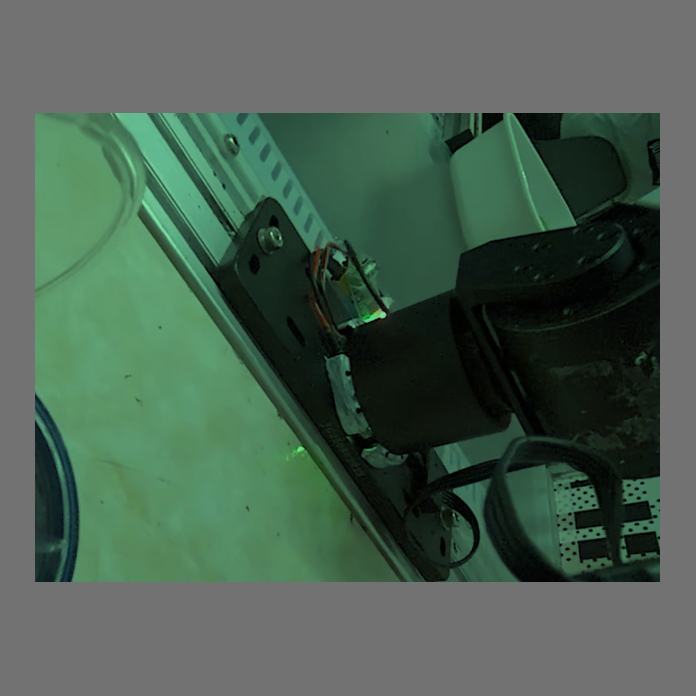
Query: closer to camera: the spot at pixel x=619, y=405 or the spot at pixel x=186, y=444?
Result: the spot at pixel x=186, y=444
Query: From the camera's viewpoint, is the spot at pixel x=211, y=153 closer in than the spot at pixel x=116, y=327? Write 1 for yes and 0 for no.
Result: 0
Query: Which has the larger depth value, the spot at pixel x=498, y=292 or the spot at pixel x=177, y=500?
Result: the spot at pixel x=498, y=292
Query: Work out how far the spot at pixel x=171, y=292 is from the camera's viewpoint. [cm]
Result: ~22.2 cm
